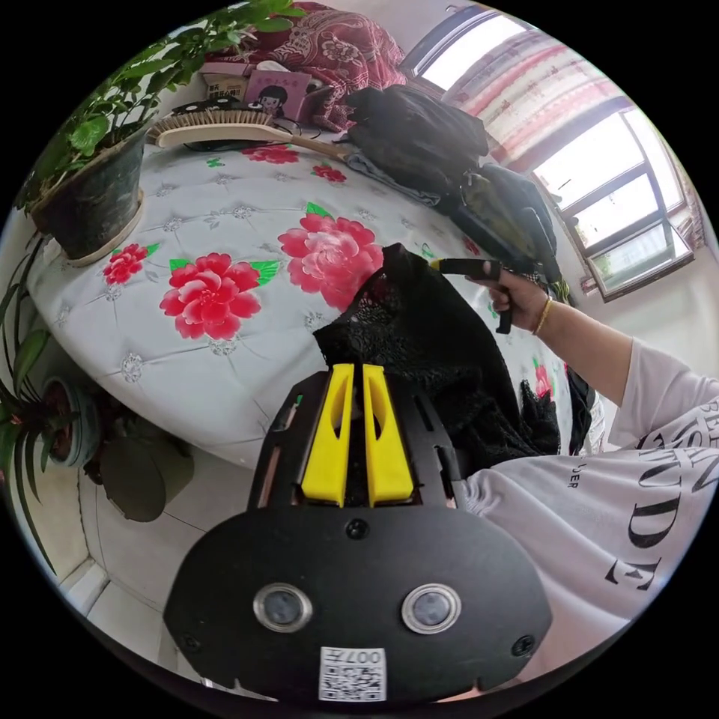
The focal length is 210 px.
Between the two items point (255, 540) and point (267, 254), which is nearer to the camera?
point (255, 540)

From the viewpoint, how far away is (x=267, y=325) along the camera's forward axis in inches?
9.48

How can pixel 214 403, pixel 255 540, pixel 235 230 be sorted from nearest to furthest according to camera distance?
pixel 255 540, pixel 214 403, pixel 235 230

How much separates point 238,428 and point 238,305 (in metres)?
0.147

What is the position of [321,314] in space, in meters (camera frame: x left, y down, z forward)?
(0.054, -0.069, 0.276)

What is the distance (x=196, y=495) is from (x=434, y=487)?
1.167m

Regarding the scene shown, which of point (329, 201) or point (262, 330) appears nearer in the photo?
point (262, 330)

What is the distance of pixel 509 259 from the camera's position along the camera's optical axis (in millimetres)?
594

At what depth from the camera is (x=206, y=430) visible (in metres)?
0.184

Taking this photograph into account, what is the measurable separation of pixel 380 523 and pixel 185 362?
9.84 inches

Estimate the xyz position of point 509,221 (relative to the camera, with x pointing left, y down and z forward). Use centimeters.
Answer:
(-45.2, -44.3, 45.7)

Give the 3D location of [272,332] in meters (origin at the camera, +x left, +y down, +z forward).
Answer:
(0.109, -0.041, 0.241)

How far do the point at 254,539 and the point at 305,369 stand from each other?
0.212m

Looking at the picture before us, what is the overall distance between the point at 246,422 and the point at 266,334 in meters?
0.105

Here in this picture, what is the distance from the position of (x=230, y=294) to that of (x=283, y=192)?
24.8cm

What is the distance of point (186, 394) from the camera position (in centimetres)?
18.1

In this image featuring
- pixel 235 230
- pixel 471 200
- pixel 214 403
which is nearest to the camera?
pixel 214 403

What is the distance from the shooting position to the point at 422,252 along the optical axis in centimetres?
41.5

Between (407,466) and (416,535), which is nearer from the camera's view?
(416,535)

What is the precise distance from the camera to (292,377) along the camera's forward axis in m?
0.237

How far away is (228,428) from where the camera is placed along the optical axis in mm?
195

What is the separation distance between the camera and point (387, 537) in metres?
0.044

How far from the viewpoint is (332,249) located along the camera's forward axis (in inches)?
12.23
